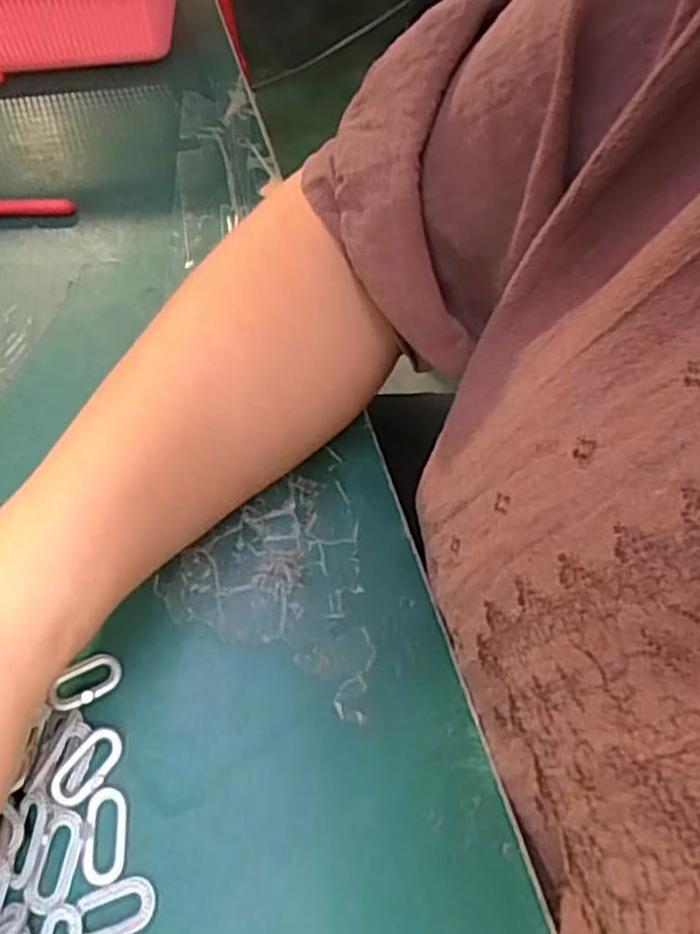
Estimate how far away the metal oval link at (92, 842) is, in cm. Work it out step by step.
Endpoints: (110, 787), (101, 886)
Actual size: about 3.2 cm
Apparent size = sqrt((110 - 101)^2 + (886 - 787)^2) = 99 px
Focal length: about 720 px
Distance from the camera = focal length * actual size / apparent size = 720 * 3.2 / 99 = 23.3 cm
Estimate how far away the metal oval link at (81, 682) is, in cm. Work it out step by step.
Endpoints: (49, 705), (119, 661)
Actual size: about 3.0 cm
Apparent size = sqrt((119 - 49)^2 + (705 - 661)^2) = 83 px
Distance from the camera = focal length * actual size / apparent size = 720 * 3.0 / 83 = 26.0 cm
